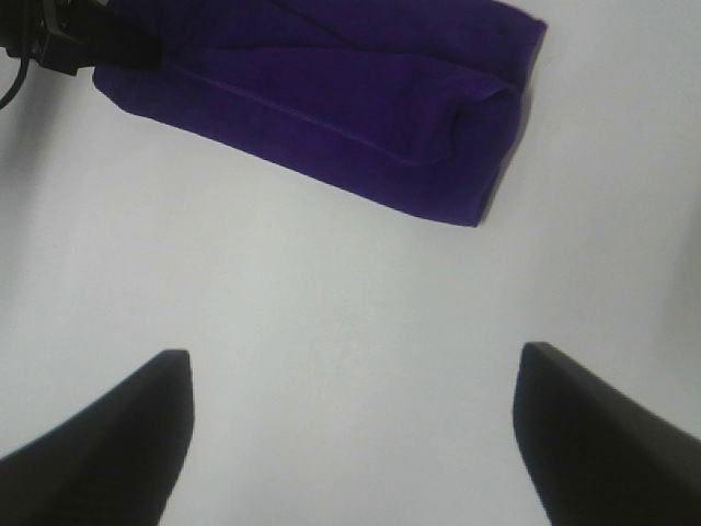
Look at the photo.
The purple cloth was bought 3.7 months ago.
Report the depth value at the towel seen at (330,104). (Unit: centimeters) Roughly is fine.

37 cm.

the depth at the point at (659,230) in centimeters? Roughly is fine.

33 cm.

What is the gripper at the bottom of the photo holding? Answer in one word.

Nothing

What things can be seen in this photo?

A folded dark purple cloth on a pale surface, two dark gripper fingers at the bottom, and part of a black device with a cable at the top left.

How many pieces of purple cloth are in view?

There is one piece of purple cloth.

Is distance camera to the point at (72,127) smaller than 74 cm? Answer yes or no.

Yes.

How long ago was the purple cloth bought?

The purple cloth was bought 3.7 months ago.

